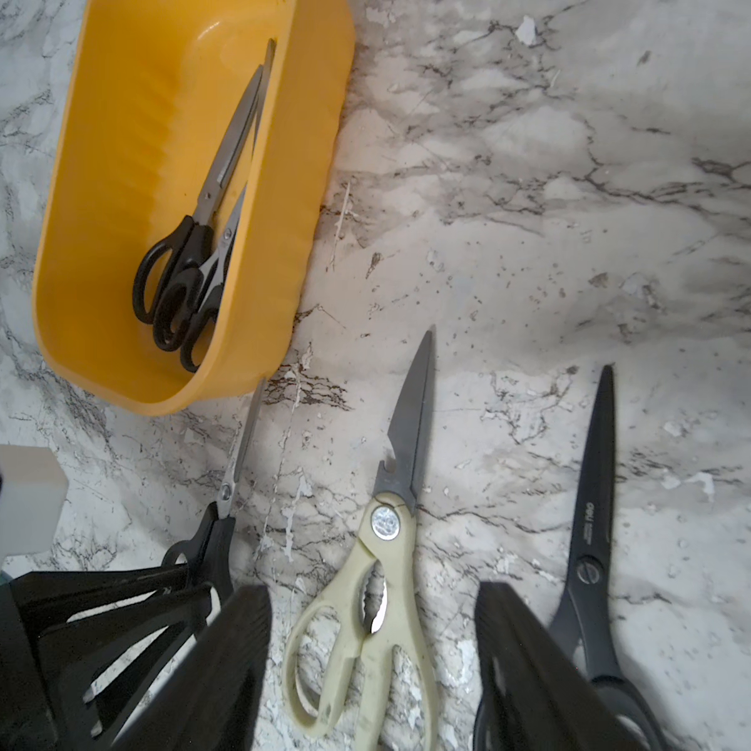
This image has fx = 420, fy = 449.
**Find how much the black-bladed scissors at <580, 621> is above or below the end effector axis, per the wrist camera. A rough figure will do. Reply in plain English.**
Estimate: 67 millimeters down.

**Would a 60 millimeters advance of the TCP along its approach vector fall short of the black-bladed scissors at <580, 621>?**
Nope.

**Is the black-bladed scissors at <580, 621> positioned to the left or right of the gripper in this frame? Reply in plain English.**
right

